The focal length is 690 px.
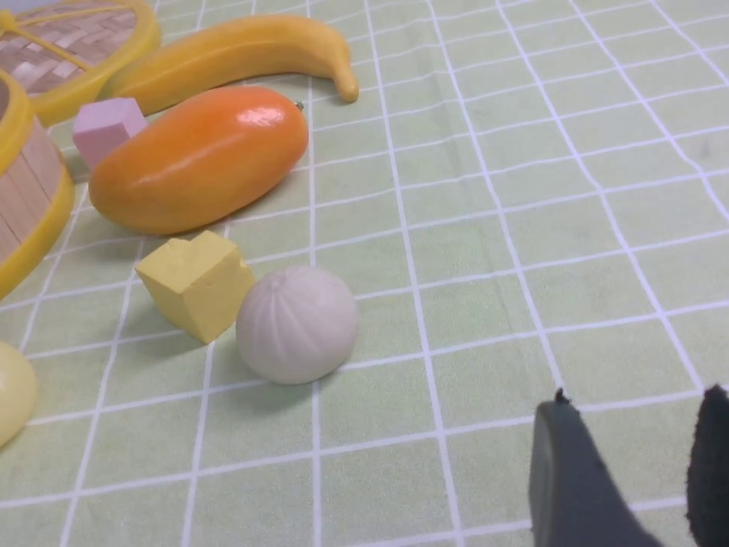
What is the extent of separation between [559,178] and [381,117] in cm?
13.0

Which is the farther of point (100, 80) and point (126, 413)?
point (100, 80)

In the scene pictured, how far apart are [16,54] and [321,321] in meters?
0.42

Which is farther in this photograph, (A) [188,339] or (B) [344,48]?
(B) [344,48]

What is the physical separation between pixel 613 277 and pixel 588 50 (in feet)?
0.69

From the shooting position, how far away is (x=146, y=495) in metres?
0.27

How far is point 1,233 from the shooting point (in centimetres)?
36.9

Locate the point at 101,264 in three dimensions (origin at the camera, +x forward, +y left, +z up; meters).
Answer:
(0.379, 0.144, 0.005)

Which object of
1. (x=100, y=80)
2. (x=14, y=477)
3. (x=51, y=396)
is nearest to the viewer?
(x=14, y=477)

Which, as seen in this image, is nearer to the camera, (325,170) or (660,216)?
(660,216)

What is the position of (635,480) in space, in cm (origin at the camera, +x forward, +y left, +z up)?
(23.3, -9.2, -7.0)

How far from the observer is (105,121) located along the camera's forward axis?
1.385 ft

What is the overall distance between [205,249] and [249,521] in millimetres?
123

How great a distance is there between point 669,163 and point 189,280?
242 mm

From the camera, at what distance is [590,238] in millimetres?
322

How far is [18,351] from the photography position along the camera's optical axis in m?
0.31

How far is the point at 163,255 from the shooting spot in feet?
1.03

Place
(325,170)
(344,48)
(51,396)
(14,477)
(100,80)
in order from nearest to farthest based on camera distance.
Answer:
(14,477), (51,396), (325,170), (344,48), (100,80)

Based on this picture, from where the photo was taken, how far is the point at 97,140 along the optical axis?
42.2 centimetres

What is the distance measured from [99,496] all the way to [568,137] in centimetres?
29.4

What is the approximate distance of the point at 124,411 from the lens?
11.74 inches

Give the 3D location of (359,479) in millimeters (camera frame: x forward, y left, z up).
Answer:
(253, 2, -76)

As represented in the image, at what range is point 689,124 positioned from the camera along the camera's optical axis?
0.37m
